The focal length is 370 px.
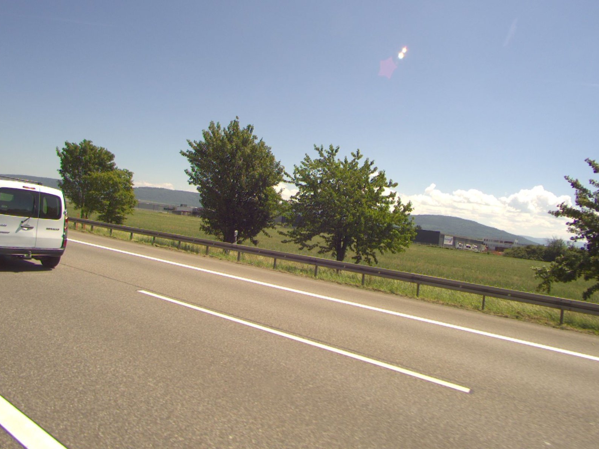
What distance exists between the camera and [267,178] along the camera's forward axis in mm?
22300

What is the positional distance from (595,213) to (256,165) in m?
16.7

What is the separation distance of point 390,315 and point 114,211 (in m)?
29.1

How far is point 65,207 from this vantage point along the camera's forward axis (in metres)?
7.44

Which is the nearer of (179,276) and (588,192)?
(179,276)

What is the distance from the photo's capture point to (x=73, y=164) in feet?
108

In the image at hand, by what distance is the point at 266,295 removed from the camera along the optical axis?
8.76m

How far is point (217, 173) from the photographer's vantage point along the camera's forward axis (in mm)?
22079

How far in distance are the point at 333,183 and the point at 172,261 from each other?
39.8 ft

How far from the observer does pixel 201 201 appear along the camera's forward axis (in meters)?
22.9

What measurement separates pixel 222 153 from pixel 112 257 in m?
11.6

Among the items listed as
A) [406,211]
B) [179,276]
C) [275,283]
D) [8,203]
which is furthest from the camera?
[406,211]

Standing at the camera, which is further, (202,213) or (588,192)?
(202,213)

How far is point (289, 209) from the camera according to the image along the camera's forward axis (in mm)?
20802

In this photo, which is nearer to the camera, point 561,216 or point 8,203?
point 8,203

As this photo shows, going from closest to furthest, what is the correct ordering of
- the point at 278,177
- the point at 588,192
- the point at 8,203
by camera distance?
the point at 8,203, the point at 588,192, the point at 278,177

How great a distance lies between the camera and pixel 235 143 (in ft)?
72.3

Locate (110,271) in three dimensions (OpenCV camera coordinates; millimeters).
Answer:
(-4734, 1146, 9276)

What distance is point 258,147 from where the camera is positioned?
23.9m

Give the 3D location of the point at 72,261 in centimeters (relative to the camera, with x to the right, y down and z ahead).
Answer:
(-460, 73, 752)

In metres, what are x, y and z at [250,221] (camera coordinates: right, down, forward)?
(-2.95, -0.18, 22.18)

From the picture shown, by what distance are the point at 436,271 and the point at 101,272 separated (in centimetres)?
3511

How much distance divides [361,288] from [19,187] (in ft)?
31.8
